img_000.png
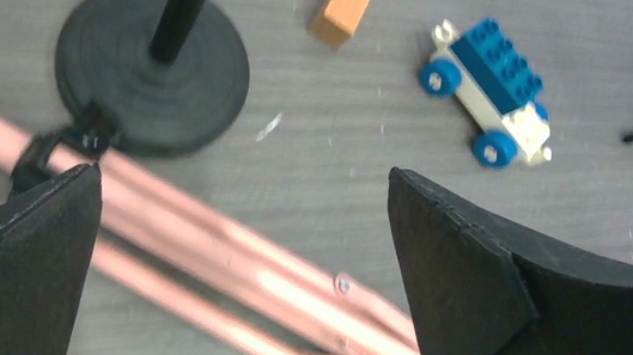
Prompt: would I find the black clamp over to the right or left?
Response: left

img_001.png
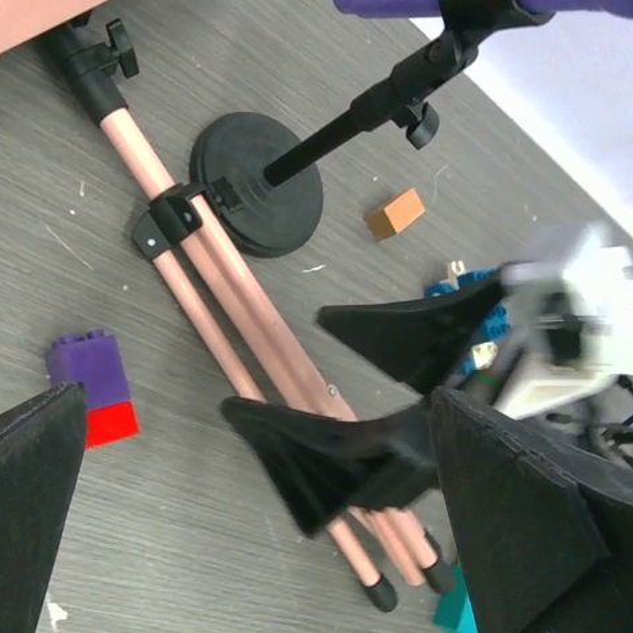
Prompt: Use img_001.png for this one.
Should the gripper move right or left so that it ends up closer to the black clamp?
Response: left

